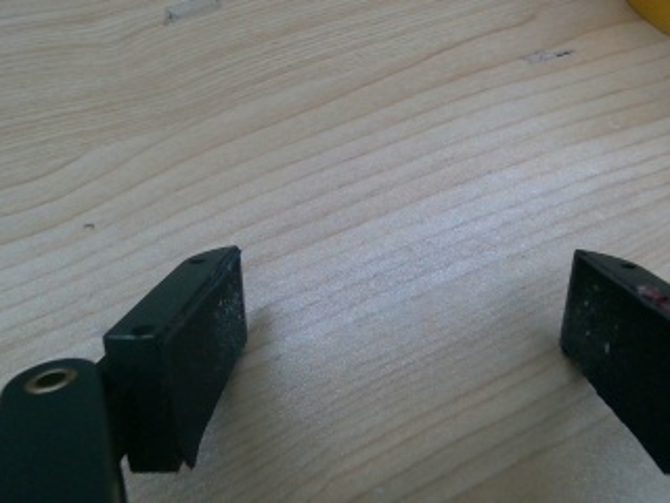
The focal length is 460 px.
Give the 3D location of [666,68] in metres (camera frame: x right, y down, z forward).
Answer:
(0.112, -0.062, 0.147)

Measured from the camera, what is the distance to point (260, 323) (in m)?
0.11

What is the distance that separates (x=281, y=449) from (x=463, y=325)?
0.164ft

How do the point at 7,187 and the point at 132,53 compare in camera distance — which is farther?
the point at 132,53

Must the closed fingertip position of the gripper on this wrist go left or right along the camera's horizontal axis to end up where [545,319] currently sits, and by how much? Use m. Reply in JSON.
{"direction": "right", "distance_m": 0.035}

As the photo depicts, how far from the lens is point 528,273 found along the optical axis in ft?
0.37

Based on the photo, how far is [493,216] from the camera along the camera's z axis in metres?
0.12

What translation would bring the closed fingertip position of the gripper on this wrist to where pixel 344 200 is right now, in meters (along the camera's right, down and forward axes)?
(-0.013, -0.022, 0.013)

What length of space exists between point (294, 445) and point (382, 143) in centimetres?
8.6

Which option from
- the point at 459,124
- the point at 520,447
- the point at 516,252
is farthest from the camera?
the point at 459,124

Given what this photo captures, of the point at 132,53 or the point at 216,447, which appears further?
the point at 132,53

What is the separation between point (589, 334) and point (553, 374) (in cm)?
2.6

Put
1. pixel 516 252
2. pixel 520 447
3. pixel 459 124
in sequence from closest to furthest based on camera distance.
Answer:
pixel 520 447
pixel 516 252
pixel 459 124

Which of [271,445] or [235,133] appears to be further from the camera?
[235,133]

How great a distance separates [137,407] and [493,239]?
3.60 inches

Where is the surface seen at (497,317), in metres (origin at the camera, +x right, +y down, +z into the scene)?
(0.040, 0.016, 0.109)

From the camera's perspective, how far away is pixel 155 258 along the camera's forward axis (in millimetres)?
119

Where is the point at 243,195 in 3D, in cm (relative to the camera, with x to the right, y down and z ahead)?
(-2.5, -1.5, 12.8)

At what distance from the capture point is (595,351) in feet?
0.26

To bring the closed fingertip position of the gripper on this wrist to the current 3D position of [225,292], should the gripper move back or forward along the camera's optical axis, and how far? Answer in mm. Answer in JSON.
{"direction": "back", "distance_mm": 27}

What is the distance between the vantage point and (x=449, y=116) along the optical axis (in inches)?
5.49

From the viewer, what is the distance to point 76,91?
0.15m

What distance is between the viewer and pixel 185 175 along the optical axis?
0.433 feet

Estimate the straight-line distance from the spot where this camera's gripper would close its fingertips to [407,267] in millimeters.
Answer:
5

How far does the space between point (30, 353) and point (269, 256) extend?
0.06m

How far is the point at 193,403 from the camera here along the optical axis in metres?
0.07

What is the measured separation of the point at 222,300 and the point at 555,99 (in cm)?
12.2
